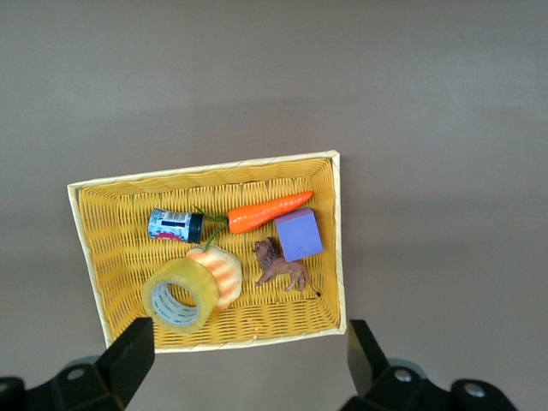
Question: Say the depth of the spot at (299, 137). I need it in metres.
Answer: The camera sees the spot at (299, 137) at a depth of 0.525 meters.

Question: What is the distance between the camera and the basket at (206, 169)? I need it in metres.
Answer: Along the camera's viewing axis, the basket at (206, 169) is 0.466 meters out.

Question: how far away is the spot at (454, 75) from the camera in this shot
I need it in metres.
Answer: The spot at (454, 75) sits 0.513 meters from the camera.

